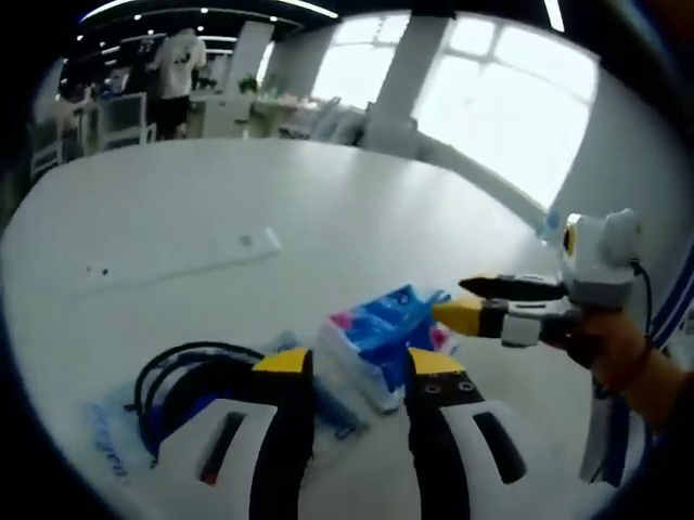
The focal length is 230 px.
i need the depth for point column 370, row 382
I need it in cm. 16.6 centimeters
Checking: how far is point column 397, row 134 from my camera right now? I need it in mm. 1228 millimeters
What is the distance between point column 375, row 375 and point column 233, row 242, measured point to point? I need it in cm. 22.8 centimeters
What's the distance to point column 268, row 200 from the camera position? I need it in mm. 372 millimeters
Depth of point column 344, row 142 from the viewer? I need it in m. 2.018 meters
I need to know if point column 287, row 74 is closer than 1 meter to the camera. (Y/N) N
